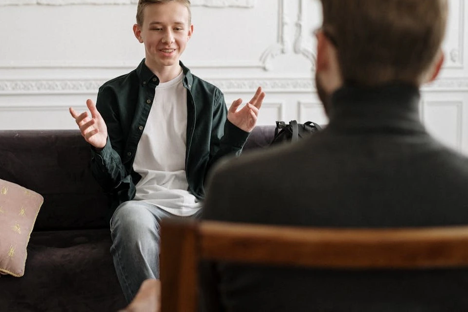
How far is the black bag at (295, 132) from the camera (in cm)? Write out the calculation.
Edges: (273, 138), (321, 128)
Real size ~ 18.9 cm
Size in the image = sqrt((321 - 273)**2 + (138 - 128)**2) = 49 px
Focal length ~ 590 px
Depth = focal length * real size / size in the image = 590 * 18.9 / 49 = 227.6 cm
